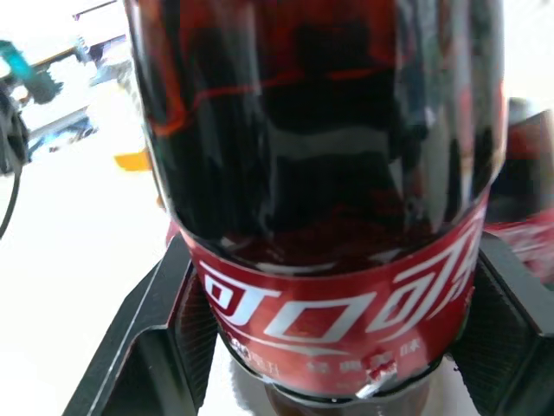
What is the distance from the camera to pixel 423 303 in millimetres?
55

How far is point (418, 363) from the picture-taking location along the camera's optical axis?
0.061 metres

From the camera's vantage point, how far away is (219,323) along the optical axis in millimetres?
67

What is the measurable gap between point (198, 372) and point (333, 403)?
2.6cm

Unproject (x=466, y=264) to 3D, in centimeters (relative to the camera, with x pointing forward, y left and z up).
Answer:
(5.6, -3.2, -0.9)

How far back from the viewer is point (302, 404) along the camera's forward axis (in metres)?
0.072

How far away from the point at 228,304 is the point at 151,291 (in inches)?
0.62

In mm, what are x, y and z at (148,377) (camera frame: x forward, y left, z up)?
(57, 21, -29)

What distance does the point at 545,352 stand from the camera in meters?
0.053

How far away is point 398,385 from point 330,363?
0.015m

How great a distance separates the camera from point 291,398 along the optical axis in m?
0.068

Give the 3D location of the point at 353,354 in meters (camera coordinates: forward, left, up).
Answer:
(0.056, -0.013, -0.024)

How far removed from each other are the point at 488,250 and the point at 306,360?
43mm

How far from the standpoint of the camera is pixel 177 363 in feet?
0.197

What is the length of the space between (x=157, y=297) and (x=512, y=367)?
6.3 cm

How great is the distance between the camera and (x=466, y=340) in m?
0.067

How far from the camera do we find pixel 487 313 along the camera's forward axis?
6.2cm
